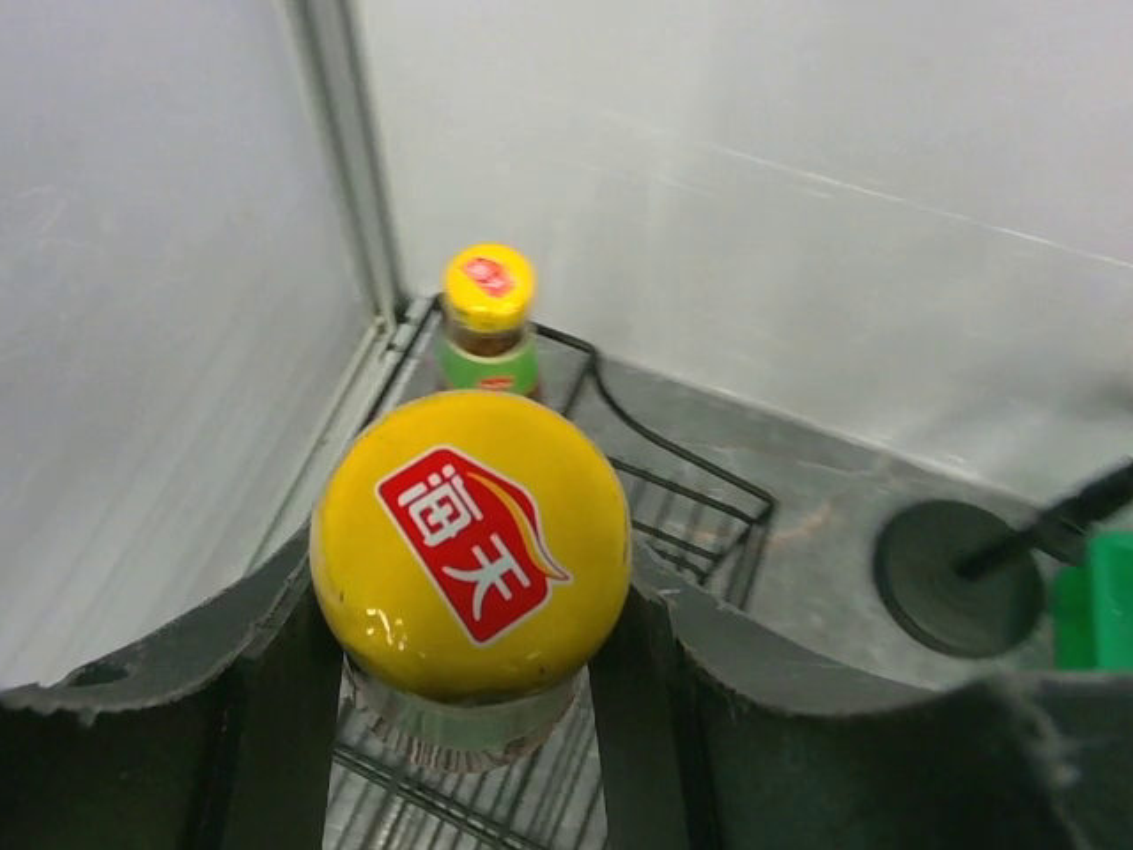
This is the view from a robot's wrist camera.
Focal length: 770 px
Operator: The yellow cap near x=470, y=523 width in millimeters? Format: JSON
Robot: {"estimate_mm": 40}
Operator: Depth to the jar near x=485, y=358, please. Use millimeters. Format: JSON
Robot: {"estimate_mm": 297}
Operator: Judging from the image, how far is the yellow cap near x=470, y=523 from the jar near x=485, y=358 in millimeters? Format: JSON
Robot: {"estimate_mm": 212}
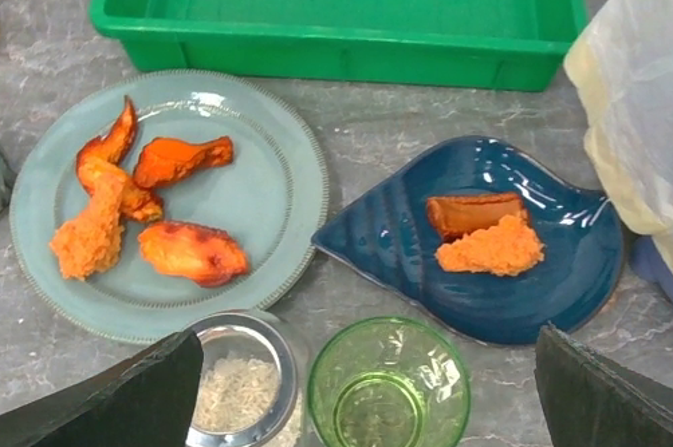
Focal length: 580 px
Operator: The blue dish near x=380, y=237 width in millimeters? Format: JSON
Robot: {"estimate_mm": 174}
Operator: Depth to the silver-lidded jar near x=246, y=442, please. Use millimeters. Format: JSON
Robot: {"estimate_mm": 269}
Operator: Judging from the image, how far is the silver-lidded jar near x=246, y=442 from the blue dish near x=380, y=237 in millimeters? Format: JSON
Robot: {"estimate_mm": 186}
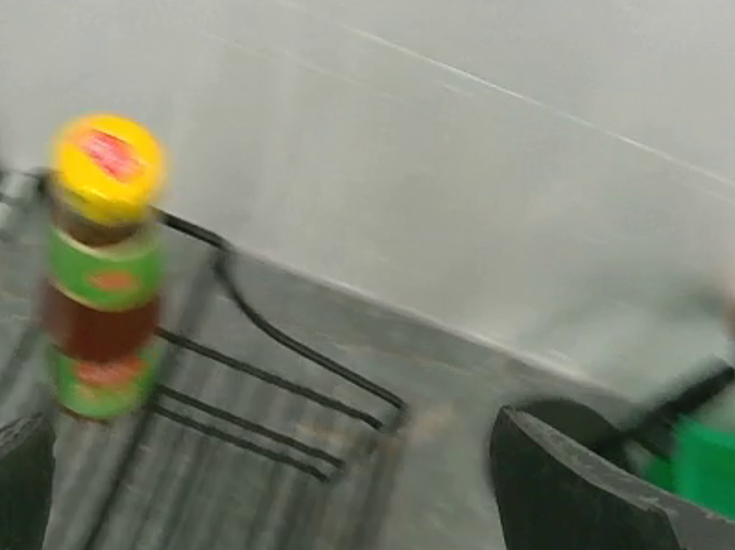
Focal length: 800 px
Operator: Depth to the jar near x=106, y=246, please. Use millimeters. Format: JSON
Robot: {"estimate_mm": 259}
Operator: Judging from the image, how far is the jar near x=106, y=246 from the yellow cap near x=106, y=148 in millimeters? Format: JSON
Robot: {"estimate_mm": 34}
